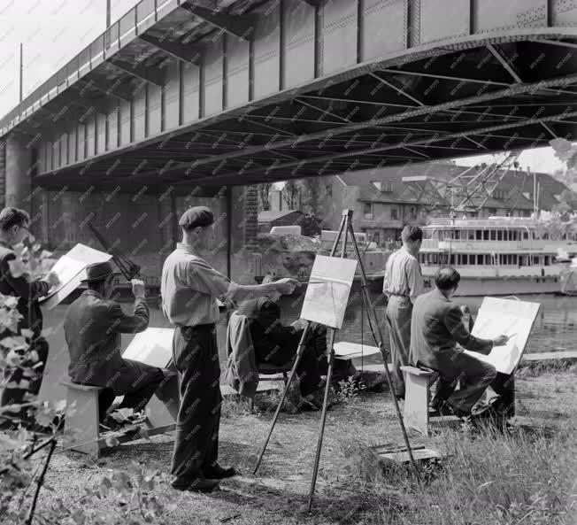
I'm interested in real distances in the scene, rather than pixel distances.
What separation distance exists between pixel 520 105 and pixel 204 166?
640 inches

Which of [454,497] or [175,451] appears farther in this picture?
[175,451]

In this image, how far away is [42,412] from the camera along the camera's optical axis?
7.14 feet

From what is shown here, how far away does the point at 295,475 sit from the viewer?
200 inches

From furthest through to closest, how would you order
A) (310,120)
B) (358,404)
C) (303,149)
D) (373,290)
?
1. (373,290)
2. (303,149)
3. (310,120)
4. (358,404)

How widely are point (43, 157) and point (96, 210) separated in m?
6.85

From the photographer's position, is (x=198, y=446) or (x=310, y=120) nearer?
(x=198, y=446)

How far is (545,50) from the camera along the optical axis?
958cm

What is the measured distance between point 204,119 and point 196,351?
10.6 metres

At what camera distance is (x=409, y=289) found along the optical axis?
759 centimetres

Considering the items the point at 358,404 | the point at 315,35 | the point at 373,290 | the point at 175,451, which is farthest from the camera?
the point at 373,290

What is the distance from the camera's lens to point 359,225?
63031 mm

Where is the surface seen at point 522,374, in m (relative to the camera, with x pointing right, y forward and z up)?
(3.13, 8.96, -1.49)

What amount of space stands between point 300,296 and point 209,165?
10046 millimetres

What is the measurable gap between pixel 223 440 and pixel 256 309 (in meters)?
1.28

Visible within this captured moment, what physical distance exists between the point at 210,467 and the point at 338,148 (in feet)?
52.2

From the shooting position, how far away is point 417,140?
1692cm

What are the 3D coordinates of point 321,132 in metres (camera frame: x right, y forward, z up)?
(0.77, 15.55, 3.02)

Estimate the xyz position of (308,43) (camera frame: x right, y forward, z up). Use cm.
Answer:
(32, 1073, 350)

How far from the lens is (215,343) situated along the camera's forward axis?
189 inches

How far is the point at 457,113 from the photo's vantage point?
520 inches

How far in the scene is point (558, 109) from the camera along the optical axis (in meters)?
12.8
